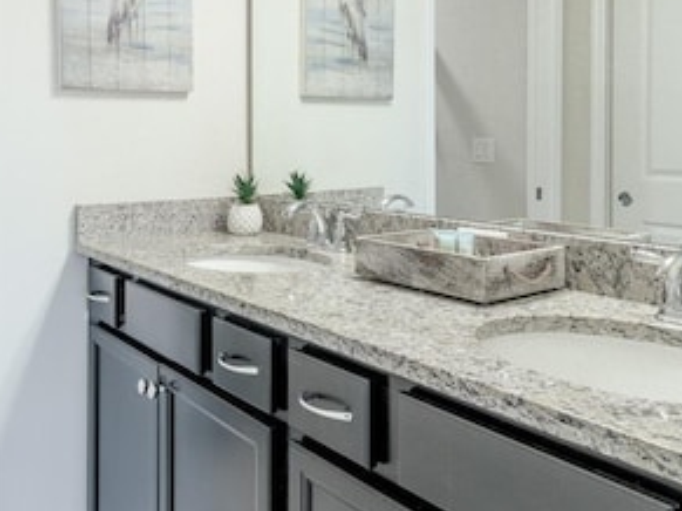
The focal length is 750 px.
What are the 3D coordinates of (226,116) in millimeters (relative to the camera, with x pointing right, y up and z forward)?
(-362, 439, 2285)

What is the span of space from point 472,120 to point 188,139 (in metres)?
0.89

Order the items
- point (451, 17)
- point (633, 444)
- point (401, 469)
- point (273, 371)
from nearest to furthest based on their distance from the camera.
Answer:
point (633, 444)
point (401, 469)
point (273, 371)
point (451, 17)

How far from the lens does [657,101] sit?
138 centimetres

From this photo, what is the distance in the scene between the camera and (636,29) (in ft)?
4.58

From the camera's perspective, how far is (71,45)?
1922 mm

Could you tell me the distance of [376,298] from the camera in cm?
140

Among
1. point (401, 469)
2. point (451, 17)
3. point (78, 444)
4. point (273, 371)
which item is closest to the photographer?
point (401, 469)

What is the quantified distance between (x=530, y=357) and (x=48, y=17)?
4.91ft

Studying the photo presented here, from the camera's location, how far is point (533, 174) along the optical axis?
1623 mm

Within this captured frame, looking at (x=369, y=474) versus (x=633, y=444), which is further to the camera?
(x=369, y=474)

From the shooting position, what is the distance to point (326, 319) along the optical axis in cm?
123

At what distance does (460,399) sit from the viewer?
0.99 metres

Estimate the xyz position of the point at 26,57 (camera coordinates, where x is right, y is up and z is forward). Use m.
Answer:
(-0.83, 0.52, 1.88)

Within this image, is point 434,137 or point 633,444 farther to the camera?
point 434,137

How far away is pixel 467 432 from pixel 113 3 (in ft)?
5.14

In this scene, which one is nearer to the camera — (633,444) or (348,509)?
(633,444)

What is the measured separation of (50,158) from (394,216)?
94 centimetres

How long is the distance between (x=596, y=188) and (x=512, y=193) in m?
0.21

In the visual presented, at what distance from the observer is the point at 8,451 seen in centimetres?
199

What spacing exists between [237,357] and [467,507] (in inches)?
21.9

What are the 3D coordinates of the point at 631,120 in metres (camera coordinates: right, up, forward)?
(0.54, 0.26, 1.43)

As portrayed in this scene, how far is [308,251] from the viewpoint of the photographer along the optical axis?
1.96 metres
